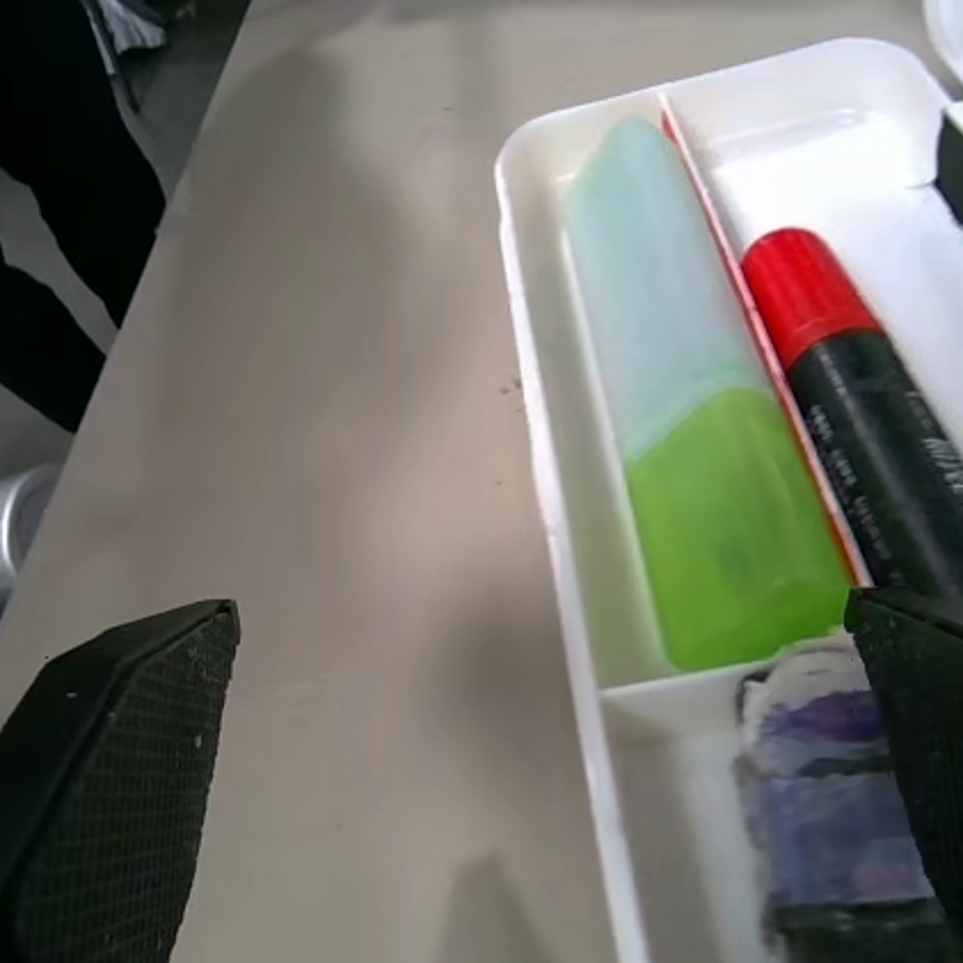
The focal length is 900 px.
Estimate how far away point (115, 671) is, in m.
0.074
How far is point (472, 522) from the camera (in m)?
0.141
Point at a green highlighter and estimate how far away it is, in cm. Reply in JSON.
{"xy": [744, 561], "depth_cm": 10.9}
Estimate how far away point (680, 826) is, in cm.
10.6
